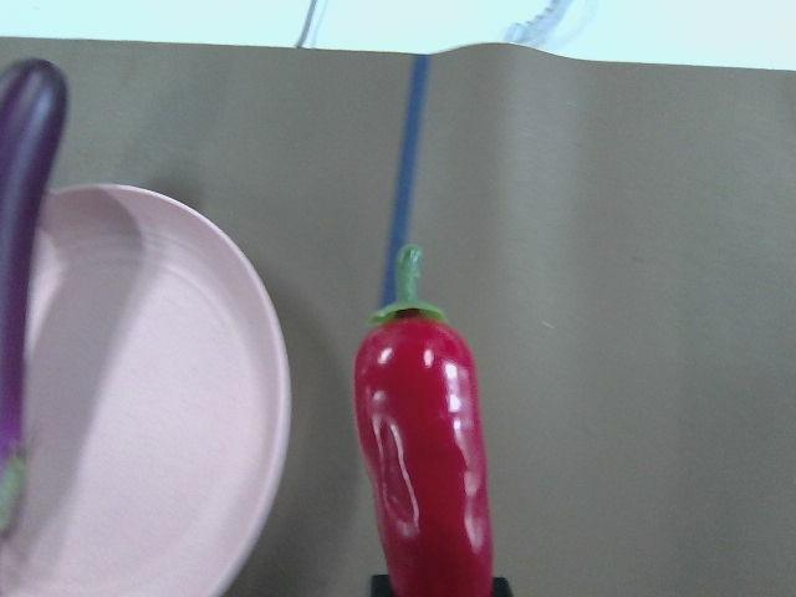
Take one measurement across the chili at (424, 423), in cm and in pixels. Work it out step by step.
True span ≈ 3.1 cm
Endpoints: (357, 431), (479, 417)
Span in the image = √((479 - 357)² + (431 - 417)²) = 123 px
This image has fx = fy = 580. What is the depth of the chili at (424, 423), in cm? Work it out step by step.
Distance = focal length · true span / span in the image = 580 · 3.1 / 123 = 14.6 cm
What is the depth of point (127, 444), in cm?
28.5
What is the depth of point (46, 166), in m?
0.303
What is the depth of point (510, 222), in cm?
30.4
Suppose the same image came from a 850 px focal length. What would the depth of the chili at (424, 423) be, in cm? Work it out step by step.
Distance = focal length · true span / span in the image = 850 · 3.1 / 123 = 21.4 cm
